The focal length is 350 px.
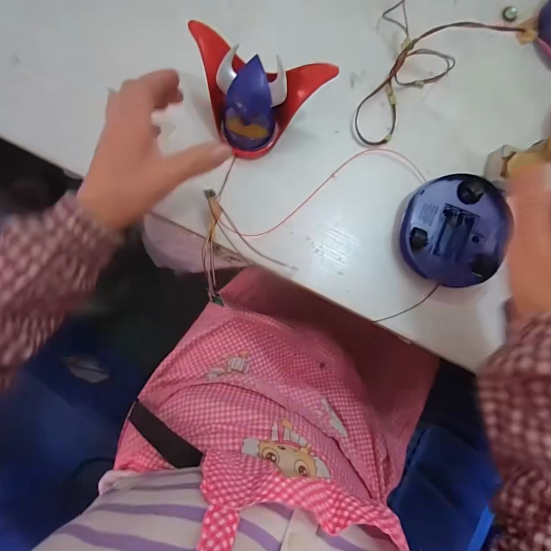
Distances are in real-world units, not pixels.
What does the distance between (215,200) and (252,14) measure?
0.692 ft

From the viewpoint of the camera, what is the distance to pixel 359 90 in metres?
0.380

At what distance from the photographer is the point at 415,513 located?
0.618 m

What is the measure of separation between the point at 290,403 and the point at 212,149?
325 millimetres

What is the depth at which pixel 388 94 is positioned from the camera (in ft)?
1.245

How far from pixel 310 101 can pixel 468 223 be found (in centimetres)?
21.0

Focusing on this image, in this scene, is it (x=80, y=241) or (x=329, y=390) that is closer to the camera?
(x=80, y=241)

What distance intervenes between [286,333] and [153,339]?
2.176ft

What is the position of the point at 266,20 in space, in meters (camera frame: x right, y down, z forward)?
(-0.010, -0.274, 0.377)

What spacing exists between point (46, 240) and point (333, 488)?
28.3cm

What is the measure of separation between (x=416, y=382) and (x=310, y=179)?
35.1cm

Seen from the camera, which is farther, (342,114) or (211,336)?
(211,336)

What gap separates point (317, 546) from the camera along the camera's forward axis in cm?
24.6

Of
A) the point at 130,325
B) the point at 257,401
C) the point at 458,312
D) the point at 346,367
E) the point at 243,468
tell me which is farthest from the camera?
the point at 130,325

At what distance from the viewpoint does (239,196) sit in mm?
384

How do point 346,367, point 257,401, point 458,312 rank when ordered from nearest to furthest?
1. point 458,312
2. point 257,401
3. point 346,367

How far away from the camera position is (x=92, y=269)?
27.2cm

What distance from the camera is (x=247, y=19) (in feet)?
1.232

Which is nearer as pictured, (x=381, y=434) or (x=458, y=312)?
(x=458, y=312)

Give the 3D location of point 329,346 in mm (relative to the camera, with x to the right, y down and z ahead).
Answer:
(83, 111, 543)

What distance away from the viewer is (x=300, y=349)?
1.796ft

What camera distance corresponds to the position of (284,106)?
12.86 inches

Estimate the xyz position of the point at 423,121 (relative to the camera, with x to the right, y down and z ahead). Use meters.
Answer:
(0.162, -0.168, 0.382)
